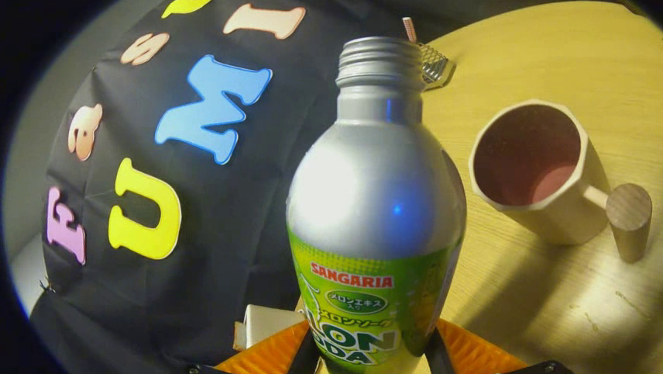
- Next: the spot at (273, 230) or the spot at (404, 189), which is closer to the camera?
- The spot at (404, 189)
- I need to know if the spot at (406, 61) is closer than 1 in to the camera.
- No
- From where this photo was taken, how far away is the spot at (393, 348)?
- Approx. 3.2 in
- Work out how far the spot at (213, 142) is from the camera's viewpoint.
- Approx. 27.3 in
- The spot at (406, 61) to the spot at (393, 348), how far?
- Approx. 4.9 in
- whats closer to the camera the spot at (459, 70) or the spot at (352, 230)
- The spot at (352, 230)
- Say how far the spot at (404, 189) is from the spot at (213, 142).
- Approx. 29.4 in
